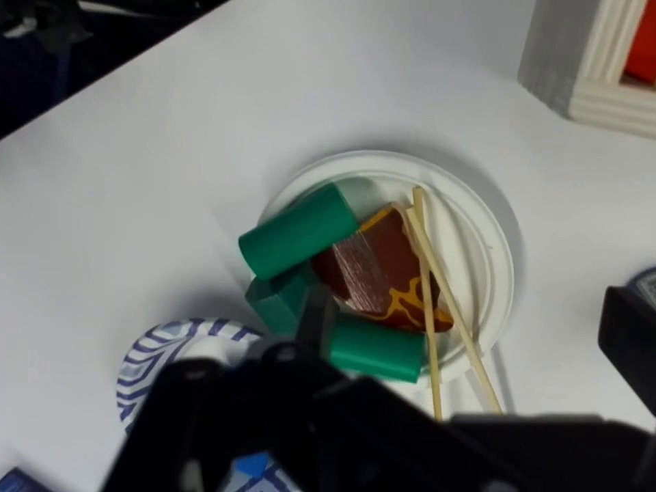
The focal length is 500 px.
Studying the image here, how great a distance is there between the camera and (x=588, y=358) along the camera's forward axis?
0.29 meters

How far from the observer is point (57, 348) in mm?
391

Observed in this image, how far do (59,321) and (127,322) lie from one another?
0.180 feet

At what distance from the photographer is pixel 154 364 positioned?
327 mm

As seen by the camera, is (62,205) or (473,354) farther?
(62,205)

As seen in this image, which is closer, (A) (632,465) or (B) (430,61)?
(A) (632,465)

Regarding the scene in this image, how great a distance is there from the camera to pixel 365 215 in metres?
0.29

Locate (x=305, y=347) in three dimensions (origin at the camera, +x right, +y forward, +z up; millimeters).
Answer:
(-5, 120, -24)

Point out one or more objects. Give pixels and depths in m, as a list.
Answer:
- white plate (503, 272): 0.278 m

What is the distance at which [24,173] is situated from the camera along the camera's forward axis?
0.34 meters

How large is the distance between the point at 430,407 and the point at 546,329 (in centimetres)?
9.2

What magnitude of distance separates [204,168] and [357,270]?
0.11m

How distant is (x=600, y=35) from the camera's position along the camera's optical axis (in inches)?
4.39

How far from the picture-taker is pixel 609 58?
11.2cm

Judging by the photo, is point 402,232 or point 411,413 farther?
point 402,232

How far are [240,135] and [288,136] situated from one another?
2.8cm

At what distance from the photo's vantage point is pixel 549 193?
10.40 inches

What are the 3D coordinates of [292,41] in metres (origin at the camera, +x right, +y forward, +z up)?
(-0.018, 0.270, 0.109)
